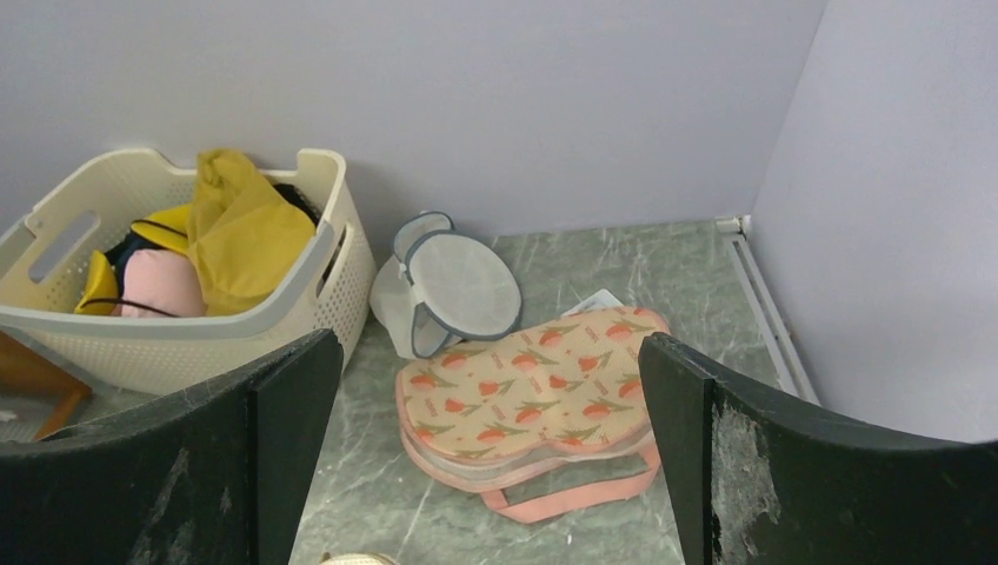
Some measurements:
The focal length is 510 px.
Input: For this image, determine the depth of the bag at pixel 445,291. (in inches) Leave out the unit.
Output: 24.3
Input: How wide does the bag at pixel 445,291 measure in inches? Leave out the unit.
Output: 7.0
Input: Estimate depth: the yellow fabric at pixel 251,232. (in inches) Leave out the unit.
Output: 24.0
